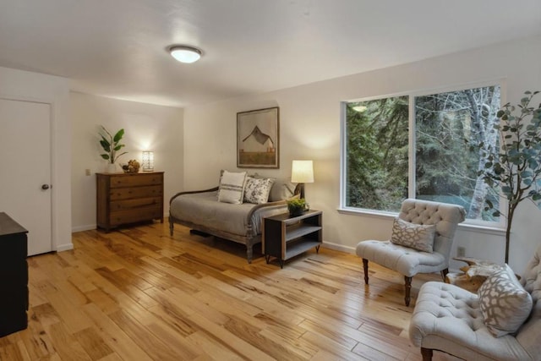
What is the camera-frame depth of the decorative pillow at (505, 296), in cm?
145.5
